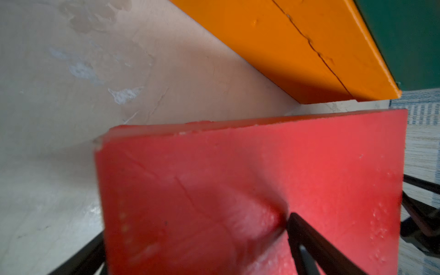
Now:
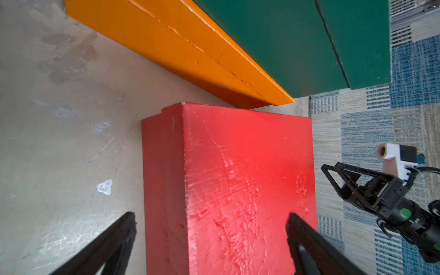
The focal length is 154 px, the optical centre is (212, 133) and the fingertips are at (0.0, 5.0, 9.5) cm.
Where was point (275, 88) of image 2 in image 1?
[375, 69]
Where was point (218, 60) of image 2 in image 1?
[292, 15]
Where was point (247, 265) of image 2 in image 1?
out of view
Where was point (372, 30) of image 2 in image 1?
out of view
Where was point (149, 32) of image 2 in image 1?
out of view
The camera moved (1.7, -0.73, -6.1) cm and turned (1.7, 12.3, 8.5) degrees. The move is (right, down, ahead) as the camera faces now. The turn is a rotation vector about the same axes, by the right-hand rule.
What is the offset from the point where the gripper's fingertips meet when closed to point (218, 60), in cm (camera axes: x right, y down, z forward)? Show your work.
In image 1: (292, 15)
Lens distortion: small
Without the rotation = (292, 15) rotated by (-1.7, -12.3, -8.5) degrees = (237, 23)
Shift in y = 23 - 60 = -37 px
Pixels from centre = 23 - 133 = -110 px
Depth = (focal length * move down - pixels from centre * move ahead) / shift = (154 * (-0.73) - (-110) * (-6.1)) / (-37) = (-112.42 - 671) / (-37) = -783.42 / (-37) = 21.2 cm
Right of the camera: about 0.7 cm
Down from the camera: about -9.4 cm
Offset = (right, down, depth) - fingertips = (0.7, -9.4, 21.2) - (0.0, 5.0, 9.5) = (0.7, -14.4, 11.7) cm
If I closed now, would that point be between the fingertips? no
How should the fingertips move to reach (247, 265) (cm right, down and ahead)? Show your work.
In image 1: out of view, so can't triangulate
Estimated depth: about 17.6 cm
Right of the camera: about 4.0 cm
Down from the camera: about 14.2 cm
Offset = (right, down, depth) - fingertips = (4.0, 14.2, 17.6) - (0.0, 5.0, 9.5) = (4.0, 9.2, 8.1) cm
If I closed now, would that point be between the fingertips? no
